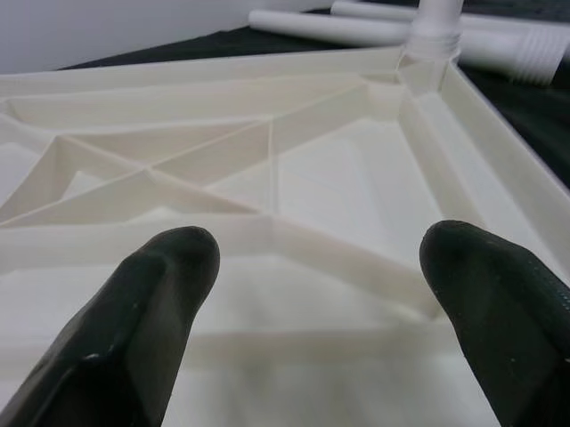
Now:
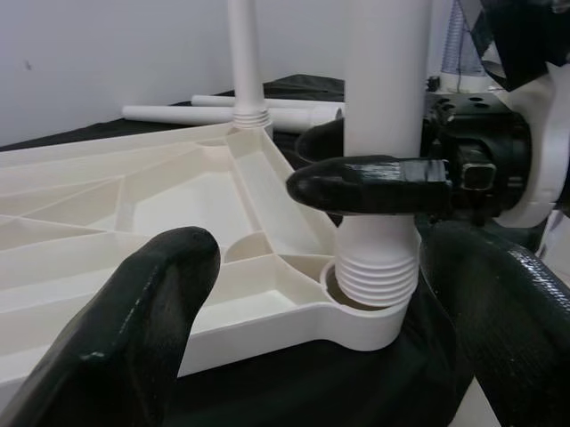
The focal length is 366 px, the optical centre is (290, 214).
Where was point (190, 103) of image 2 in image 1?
[329, 11]
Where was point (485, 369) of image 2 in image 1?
on the gripper
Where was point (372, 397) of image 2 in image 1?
out of view
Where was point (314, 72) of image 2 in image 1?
out of view
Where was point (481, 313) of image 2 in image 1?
on the gripper
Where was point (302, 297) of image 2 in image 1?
out of view
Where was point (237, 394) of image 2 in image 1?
out of view
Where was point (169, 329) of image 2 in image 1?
on the gripper
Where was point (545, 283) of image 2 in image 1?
on the gripper
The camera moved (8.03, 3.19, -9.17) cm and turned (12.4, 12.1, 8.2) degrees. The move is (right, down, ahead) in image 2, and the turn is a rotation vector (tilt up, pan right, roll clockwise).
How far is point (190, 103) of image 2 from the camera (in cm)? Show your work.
Match in image 1: (329, 11)
Lens distortion: small
With the camera's turn undone = (329, 11) rotated by (-12.4, -12.1, -8.2) degrees = (230, 106)
Parallax in x = 230 - 190 = 40 px
Pixels from centre = 230 - 290 = -60 px
Depth = (focal length × move right - pixels from centre × move ahead) / parallax = (366 × 8.03 - (-60) × (-9.17)) / 40 = (2938.98 - 550.2) / 40 = 2388.78 / 40 = 59.7 cm
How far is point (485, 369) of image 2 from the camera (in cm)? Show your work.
Match in image 1: it moves with the camera, so can't triangulate
Depth by eye ≈ 7.5 cm
